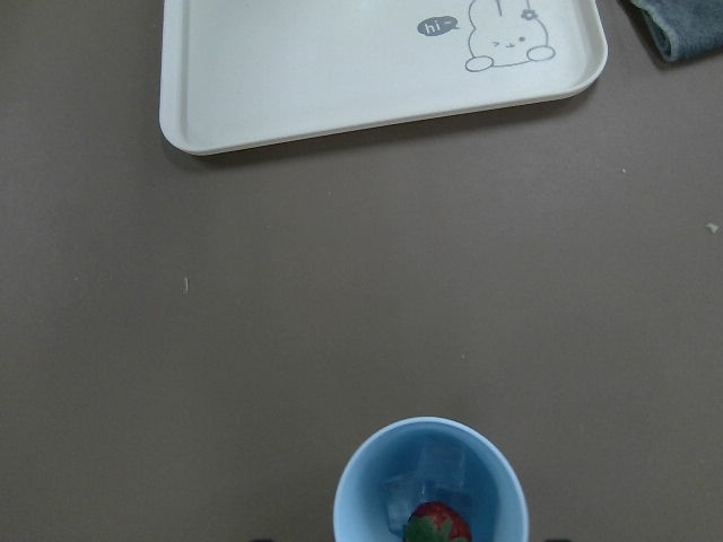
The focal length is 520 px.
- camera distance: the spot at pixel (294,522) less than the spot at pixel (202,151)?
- Yes.
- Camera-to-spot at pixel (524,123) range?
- Approximately 34.1 centimetres.
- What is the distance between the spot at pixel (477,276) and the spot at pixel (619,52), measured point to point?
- Approximately 18.2 centimetres.
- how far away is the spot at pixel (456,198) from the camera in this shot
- Approximately 33.3 centimetres.
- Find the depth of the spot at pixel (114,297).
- Approximately 34.9 centimetres.
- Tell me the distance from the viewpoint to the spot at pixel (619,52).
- Approximately 34.6 centimetres.
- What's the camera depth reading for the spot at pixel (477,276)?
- Approximately 31.6 centimetres.
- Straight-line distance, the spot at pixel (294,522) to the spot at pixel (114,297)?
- Approximately 18.6 centimetres.
